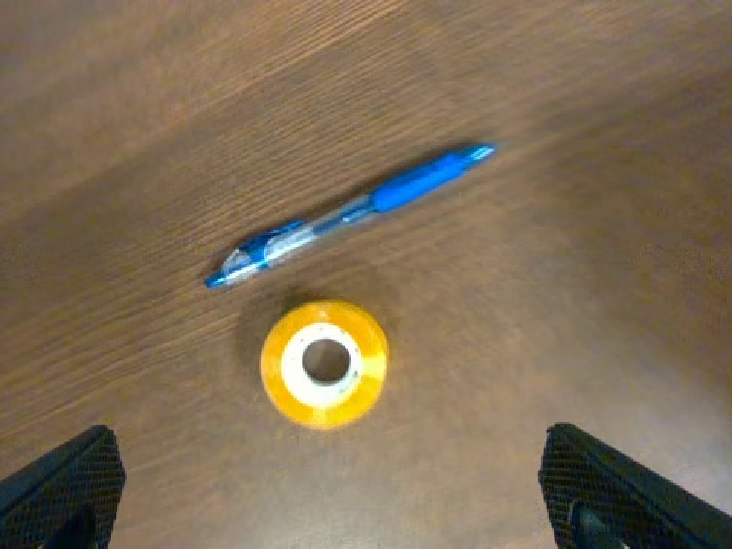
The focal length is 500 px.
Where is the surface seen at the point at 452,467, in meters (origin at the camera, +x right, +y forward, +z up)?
(0.039, 0.228, -0.088)

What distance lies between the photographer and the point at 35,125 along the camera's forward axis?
0.253m

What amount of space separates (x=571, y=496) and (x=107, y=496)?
8.3cm

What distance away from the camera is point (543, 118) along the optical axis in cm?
21.7

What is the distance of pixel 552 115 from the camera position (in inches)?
8.52

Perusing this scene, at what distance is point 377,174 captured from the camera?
228 mm

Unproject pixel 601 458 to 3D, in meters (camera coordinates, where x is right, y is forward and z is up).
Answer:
(0.037, 0.080, -0.029)

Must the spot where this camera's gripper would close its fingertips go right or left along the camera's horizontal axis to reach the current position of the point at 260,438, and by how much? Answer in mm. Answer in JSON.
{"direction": "left", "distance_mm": 46}

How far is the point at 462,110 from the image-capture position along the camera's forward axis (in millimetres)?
222

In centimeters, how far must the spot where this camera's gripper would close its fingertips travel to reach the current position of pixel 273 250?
14.4

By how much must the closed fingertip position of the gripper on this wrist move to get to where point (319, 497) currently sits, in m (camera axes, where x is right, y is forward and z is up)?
(-0.016, 0.142, -0.074)

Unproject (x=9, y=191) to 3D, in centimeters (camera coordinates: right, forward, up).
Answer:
(-19.4, 25.6, 4.5)

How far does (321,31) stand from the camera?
22.9 centimetres

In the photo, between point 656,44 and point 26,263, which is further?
point 26,263

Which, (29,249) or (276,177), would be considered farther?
(29,249)

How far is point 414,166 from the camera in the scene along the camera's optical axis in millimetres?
225

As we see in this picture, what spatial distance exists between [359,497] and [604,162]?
0.611ft

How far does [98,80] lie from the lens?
0.246m

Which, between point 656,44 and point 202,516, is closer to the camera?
point 656,44

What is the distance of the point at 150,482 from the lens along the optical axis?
24.9cm

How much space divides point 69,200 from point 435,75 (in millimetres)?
195

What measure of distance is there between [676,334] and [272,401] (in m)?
0.181

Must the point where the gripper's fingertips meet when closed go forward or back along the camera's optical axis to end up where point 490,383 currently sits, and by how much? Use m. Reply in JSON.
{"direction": "forward", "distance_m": 0.129}

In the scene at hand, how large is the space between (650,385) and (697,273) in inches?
1.97
